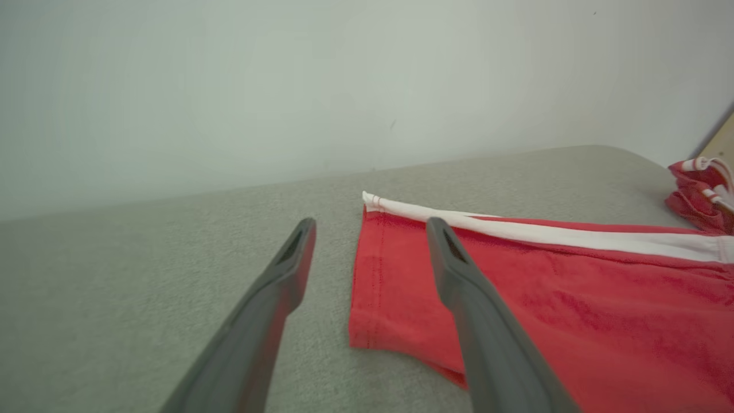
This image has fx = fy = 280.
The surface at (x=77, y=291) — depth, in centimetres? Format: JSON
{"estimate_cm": 18.2}
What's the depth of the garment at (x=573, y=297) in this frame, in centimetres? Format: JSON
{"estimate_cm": 18.3}
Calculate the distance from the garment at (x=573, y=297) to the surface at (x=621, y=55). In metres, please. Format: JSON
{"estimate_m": 0.661}
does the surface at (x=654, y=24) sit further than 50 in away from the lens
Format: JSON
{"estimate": false}
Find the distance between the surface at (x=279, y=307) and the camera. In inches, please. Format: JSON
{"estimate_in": 3.0}
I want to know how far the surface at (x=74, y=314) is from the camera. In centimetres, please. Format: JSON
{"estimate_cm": 16.8}
